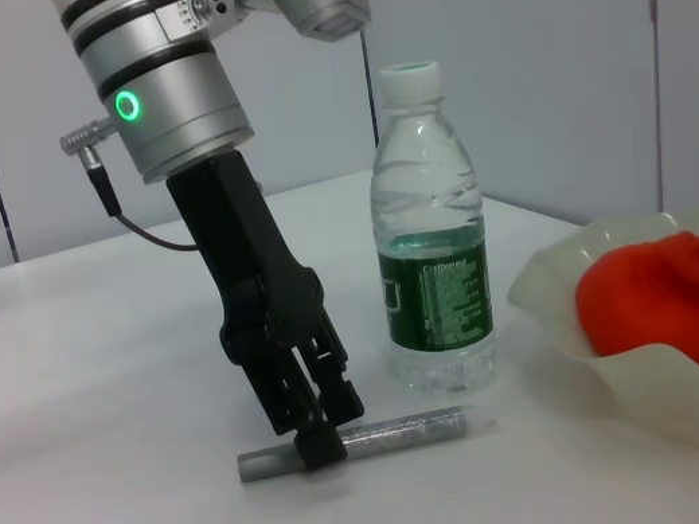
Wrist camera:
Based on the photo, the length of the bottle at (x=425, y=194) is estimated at 17.3 cm.
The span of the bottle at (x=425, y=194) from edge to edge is 5.6 cm.
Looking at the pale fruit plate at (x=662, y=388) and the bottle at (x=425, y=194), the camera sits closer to the pale fruit plate.
